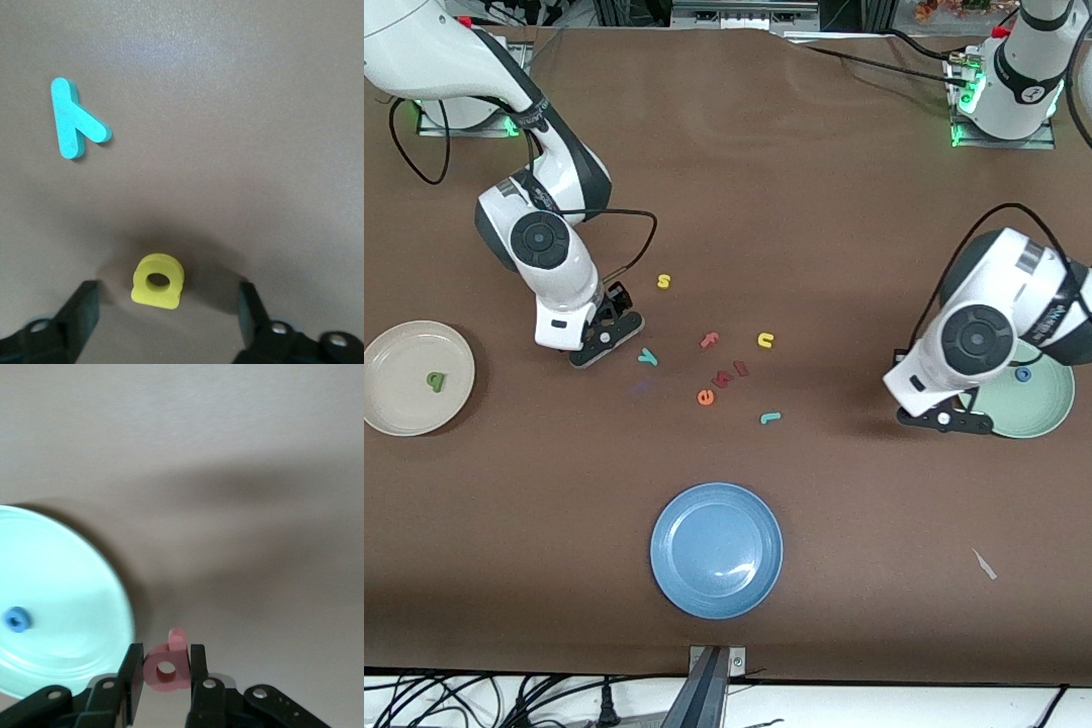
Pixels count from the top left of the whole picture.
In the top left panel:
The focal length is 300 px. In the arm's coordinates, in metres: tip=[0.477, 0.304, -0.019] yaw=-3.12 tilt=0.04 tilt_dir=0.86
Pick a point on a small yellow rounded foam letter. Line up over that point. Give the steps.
Small yellow rounded foam letter: at (158, 280)
Spot straight below the gripper: (170, 294)
Gap right in the picture ≈ -0.005 m
Gap up in the picture ≈ 0.013 m
Picture right, in the arm's axes = (cos(yaw), sin(yaw)) = (cos(-3.12), sin(-3.12)) = (-1.000, -0.022)
Picture up, in the arm's axes = (-sin(yaw), cos(yaw)) = (0.022, -1.000)
Move = gap right × picture right + gap up × picture up = -0.005 × (-1.000, -0.022) + 0.013 × (0.022, -1.000) = (0.005, -0.013) m
Goal = tip + move = (0.477, 0.304) + (0.005, -0.013) = (0.482, 0.291) m
Length of the move = √(0.005² + (-0.013)²) = 0.014 m
Lined up to begin with (within 0.02 m)? 0.014 < 0.02, so yes
